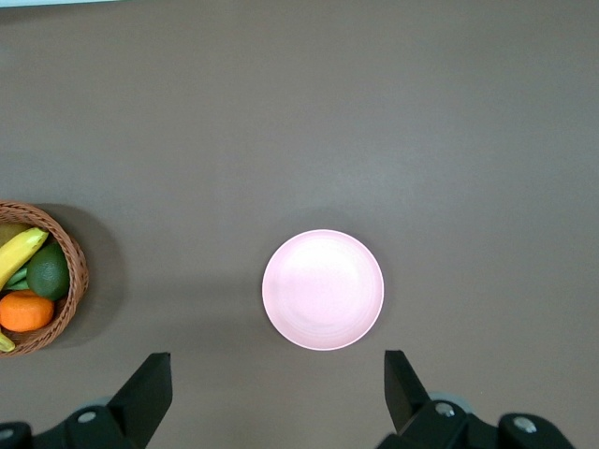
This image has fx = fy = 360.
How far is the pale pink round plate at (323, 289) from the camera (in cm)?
58.6
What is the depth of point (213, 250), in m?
0.615
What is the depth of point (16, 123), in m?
0.625
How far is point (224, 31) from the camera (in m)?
0.611
